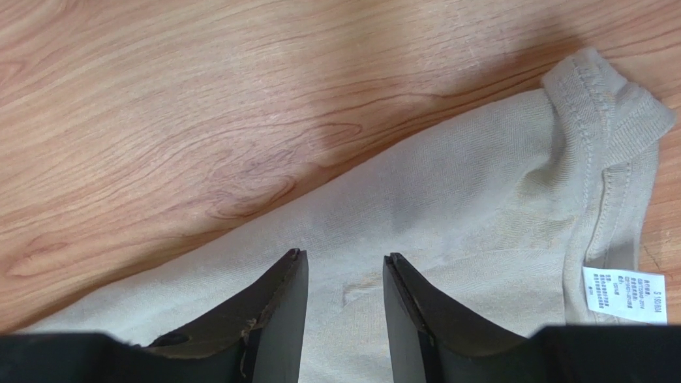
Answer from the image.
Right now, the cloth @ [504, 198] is 2.9 inches from the gripper tips.
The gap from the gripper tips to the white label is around 5.6 inches.
